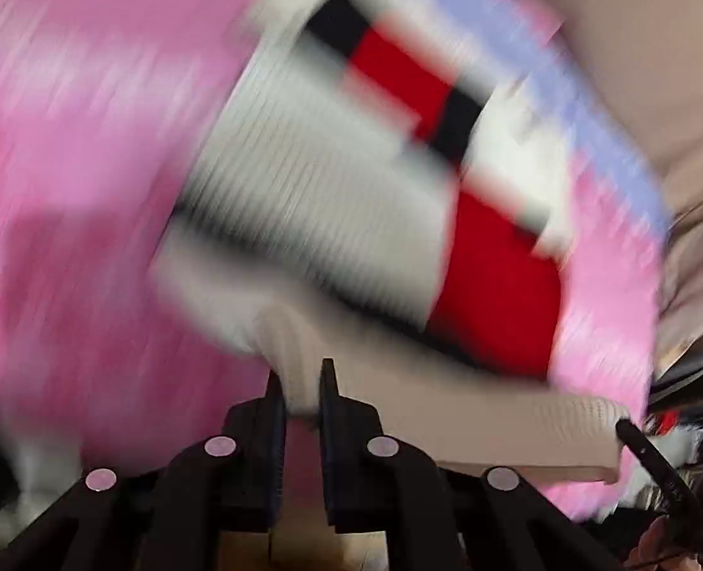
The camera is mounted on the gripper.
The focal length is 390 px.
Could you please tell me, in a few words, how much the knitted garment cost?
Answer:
Sorry, the photo can't show that.
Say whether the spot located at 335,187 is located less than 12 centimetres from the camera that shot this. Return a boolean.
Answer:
false
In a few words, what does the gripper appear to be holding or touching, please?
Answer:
The beige edge of a knitted garment.
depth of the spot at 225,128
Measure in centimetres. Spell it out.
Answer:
twenty-six centimetres
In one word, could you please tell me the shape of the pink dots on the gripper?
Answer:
Round
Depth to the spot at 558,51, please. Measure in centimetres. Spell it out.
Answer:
fifty-nine centimetres
